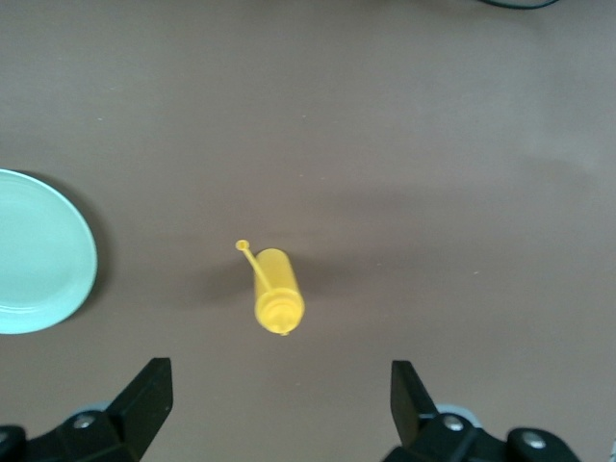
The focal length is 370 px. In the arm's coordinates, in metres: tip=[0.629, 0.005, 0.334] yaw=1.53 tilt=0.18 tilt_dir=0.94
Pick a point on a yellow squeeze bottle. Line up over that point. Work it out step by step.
Yellow squeeze bottle: at (279, 302)
Spot straight below the gripper: (260, 223)
Error right in the image ≈ 0.012 m
Error up in the image ≈ -0.051 m
Image right, in the arm's axes = (cos(yaw), sin(yaw)) = (cos(1.53), sin(1.53)) = (0.041, 0.999)
Image up, in the arm's axes = (-sin(yaw), cos(yaw)) = (-0.999, 0.041)
Move = error right × image right + error up × image up = 0.012 × (0.041, 0.999) + (-0.051) × (-0.999, 0.041) = (0.051, 0.010) m
Goal = tip + move = (0.629, 0.005) + (0.051, 0.010) = (0.680, 0.015) m
Length of the move = √(0.051² + 0.010²) = 0.052 m
Lined up before the move (within 0.02 m)? 0.052 ≥ 0.02, so no
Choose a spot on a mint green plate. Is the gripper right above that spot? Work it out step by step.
Mint green plate: at (48, 249)
Spot straight below the gripper: (260, 223)
Error right in the image ≈ -0.257 m
Error up in the image ≈ -0.021 m
Image right, in the arm's axes = (cos(yaw), sin(yaw)) = (cos(1.53), sin(1.53)) = (0.041, 0.999)
Image up, in the arm's axes = (-sin(yaw), cos(yaw)) = (-0.999, 0.041)
Move = error right × image right + error up × image up = -0.257 × (0.041, 0.999) + (-0.021) × (-0.999, 0.041) = (0.010, -0.258) m
Goal = tip + move = (0.629, 0.005) + (0.010, -0.258) = (0.639, -0.253) m
Length of the move = √(0.010² + (-0.258)²) = 0.258 m
Lined up (within 0.02 m)? 0.258 ≥ 0.02, so no
